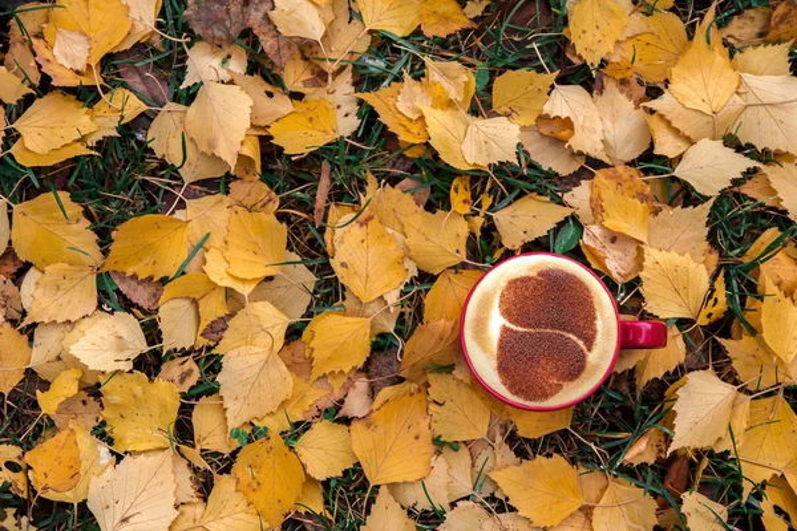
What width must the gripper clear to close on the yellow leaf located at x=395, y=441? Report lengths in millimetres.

Probably around 52 millimeters.

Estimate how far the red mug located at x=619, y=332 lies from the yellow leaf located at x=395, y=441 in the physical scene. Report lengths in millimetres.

approx 149 millimeters

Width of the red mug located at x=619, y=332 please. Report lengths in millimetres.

116 millimeters or so.

